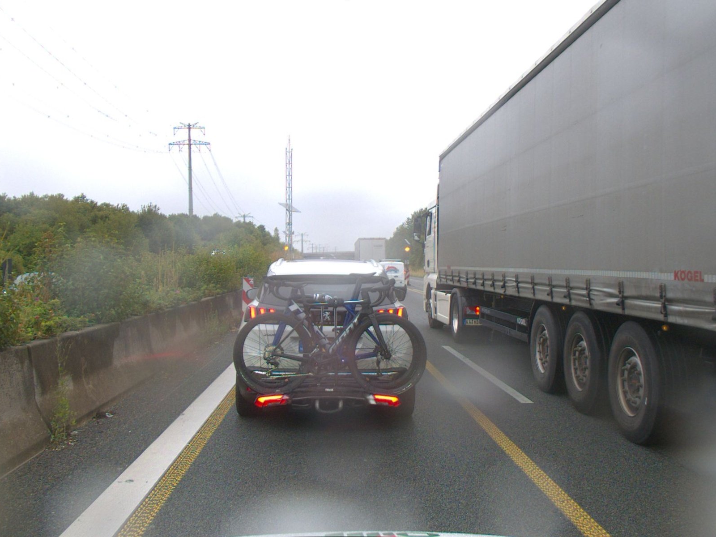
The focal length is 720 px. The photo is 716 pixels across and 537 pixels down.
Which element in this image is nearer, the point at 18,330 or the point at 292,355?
the point at 18,330

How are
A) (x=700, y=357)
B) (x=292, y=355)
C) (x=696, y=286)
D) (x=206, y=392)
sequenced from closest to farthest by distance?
(x=696, y=286)
(x=700, y=357)
(x=292, y=355)
(x=206, y=392)

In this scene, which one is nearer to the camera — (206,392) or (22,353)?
(22,353)

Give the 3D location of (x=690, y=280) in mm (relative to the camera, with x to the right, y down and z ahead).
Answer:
(2449, 87, 5375)

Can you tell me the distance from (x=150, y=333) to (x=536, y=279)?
17.4 feet

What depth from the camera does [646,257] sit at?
6117 mm

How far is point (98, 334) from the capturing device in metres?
7.88

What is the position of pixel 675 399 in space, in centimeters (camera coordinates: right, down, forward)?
(251, 98, 577)

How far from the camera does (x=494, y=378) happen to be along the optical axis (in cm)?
997

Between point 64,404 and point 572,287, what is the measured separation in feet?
17.5

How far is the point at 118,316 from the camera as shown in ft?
28.0

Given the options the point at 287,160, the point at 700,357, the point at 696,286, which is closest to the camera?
the point at 696,286

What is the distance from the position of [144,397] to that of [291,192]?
2264 inches

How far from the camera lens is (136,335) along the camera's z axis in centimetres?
935

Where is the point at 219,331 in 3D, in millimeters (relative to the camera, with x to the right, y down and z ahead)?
(-2797, 1222, 14557)

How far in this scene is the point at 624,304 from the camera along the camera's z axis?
21.4 ft

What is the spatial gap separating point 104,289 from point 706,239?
21.7ft

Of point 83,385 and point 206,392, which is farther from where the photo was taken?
point 206,392

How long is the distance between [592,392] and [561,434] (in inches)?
41.0

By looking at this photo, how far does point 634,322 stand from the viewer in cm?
724

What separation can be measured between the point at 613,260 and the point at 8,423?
17.6 feet

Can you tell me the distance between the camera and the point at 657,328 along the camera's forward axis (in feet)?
20.2

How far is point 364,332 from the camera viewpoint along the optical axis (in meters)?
6.13
